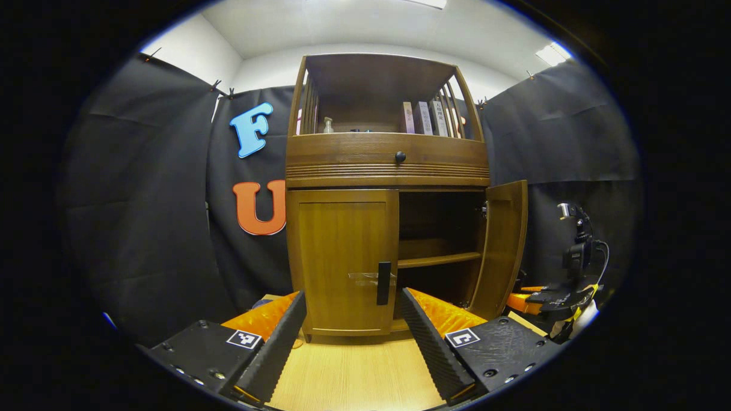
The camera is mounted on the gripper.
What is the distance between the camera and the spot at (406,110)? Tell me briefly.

Depth: 66.9cm.

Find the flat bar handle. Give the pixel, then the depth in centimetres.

(384,283), 45.1cm

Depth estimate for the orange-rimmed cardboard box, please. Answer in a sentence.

There isn't an orange-rimmed cardboard box in this view.

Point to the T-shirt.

I can't tell, because I don't see any T-shirt.

